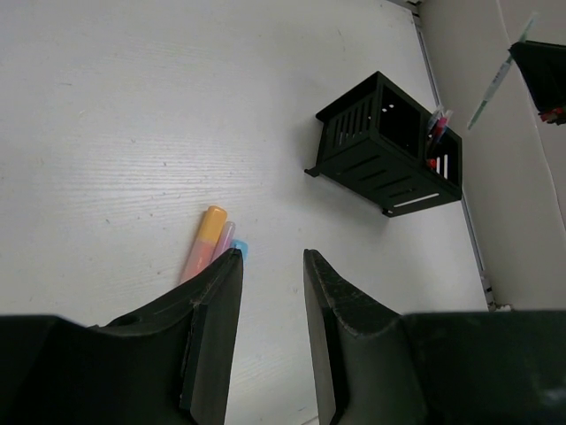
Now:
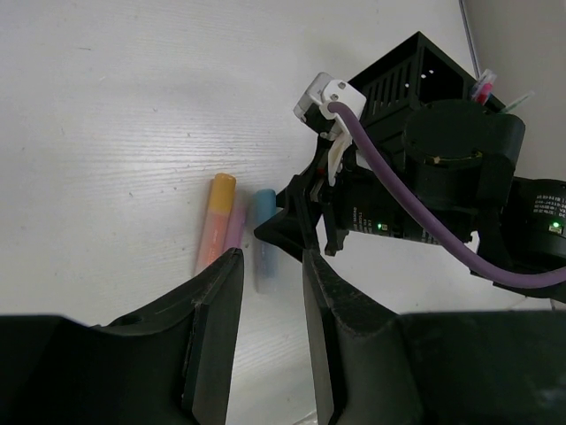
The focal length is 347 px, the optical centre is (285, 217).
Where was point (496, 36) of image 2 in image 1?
[453, 73]
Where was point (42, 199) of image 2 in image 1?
[19, 227]
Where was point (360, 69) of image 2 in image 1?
[326, 104]
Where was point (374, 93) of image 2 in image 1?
[340, 125]
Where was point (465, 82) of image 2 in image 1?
[422, 116]
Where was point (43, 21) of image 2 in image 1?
[27, 59]
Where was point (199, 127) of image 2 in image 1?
[175, 157]
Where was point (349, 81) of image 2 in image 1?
[317, 114]
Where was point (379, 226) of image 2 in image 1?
moved
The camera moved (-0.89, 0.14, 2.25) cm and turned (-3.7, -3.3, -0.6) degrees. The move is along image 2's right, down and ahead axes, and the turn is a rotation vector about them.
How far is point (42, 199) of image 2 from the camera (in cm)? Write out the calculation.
Same point in image 1: (19, 227)
Lens distortion: small
Corrected for the turn = (19, 227) rotated by (3.7, 3.3, 0.6) degrees = (49, 202)
Shift in x = 49 − 42 = 7 px, too small to triangulate
Depth by eye ≈ 29.6 cm
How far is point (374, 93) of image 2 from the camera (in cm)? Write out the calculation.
Same point in image 1: (340, 125)
Lens distortion: small
Corrected for the turn = (340, 125) rotated by (3.7, 3.3, 0.6) degrees = (363, 100)
Shift in x = 363 − 374 = -11 px
Pixels from centre = 363 − 285 = 78 px
Depth = (focal length × move right − pixels from centre × move ahead) / shift = (347 × (-0.89) − 78 × 2.25) / (-11) = (-308.83 − 175.5) / (-11) = -484.33 / (-11) = 44.0 cm
